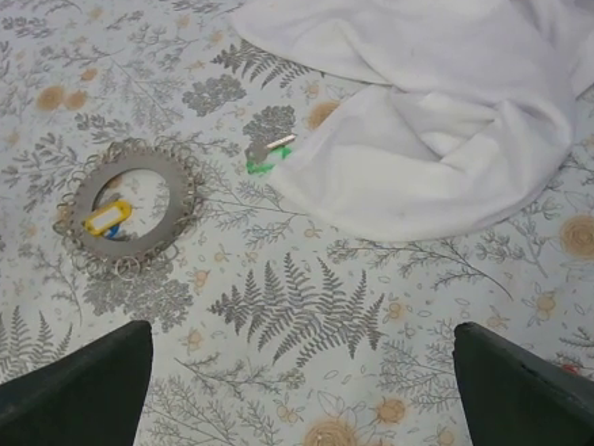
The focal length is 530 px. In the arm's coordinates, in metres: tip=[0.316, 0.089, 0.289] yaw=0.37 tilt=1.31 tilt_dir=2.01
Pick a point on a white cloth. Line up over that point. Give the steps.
White cloth: at (445, 147)
Spot straight below the gripper: (398, 442)
Error right in the image ≈ 0.060 m
Error up in the image ≈ 0.240 m
Image right, in the arm's axes = (cos(yaw), sin(yaw)) = (cos(0.37), sin(0.37)) = (0.932, 0.362)
Image up, in the arm's axes = (-sin(yaw), cos(yaw)) = (-0.362, 0.932)
Move = error right · image right + error up · image up = 0.060 · (0.932, 0.362) + 0.240 · (-0.362, 0.932) = (-0.031, 0.245) m
Goal = tip + move = (0.316, 0.089) + (-0.031, 0.245) = (0.285, 0.334) m
Distance to move = √((-0.031)² + 0.245²) = 0.247 m
Lined up before the move (within 0.02 m)? 0.247 ≥ 0.02, so no
